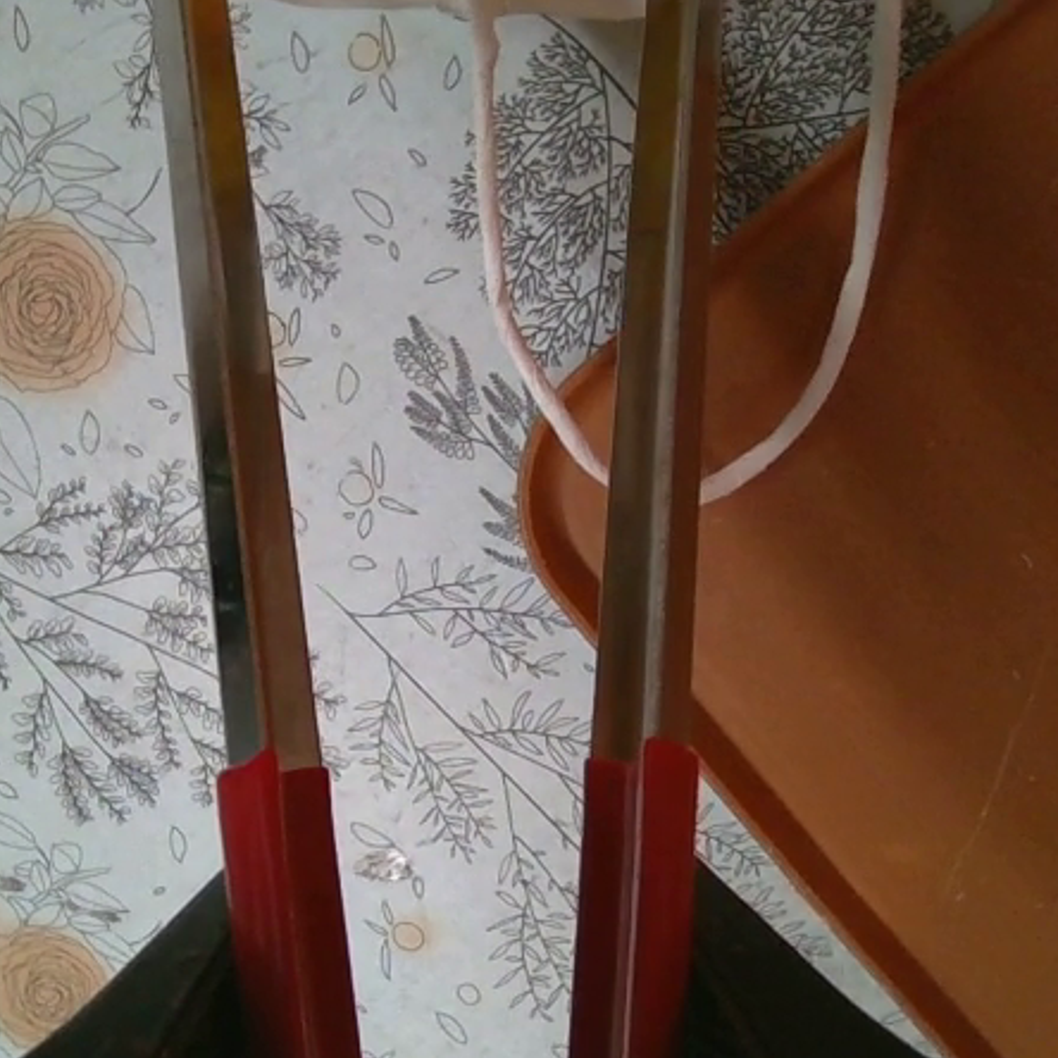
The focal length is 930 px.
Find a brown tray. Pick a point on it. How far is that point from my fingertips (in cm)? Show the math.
Where the fingertips would meet: pixel (459, 884), depth ≈ 9.6 cm
Brown tray: pixel (947, 635), depth ≈ 20.6 cm
Forward = object depth - fingertip depth = 20.6 - 9.6 = 11.0 cm
Right of the fingertips ≈ 11.1 cm
Down from the fingertips ≈ -1.8 cm
Total distance = √(forward² + right² + down²) = √(11.0² + 11.1² + (-1.8)²) = 15.7 cm
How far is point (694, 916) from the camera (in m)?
0.07
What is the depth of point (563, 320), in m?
0.20
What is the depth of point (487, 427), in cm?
21.0
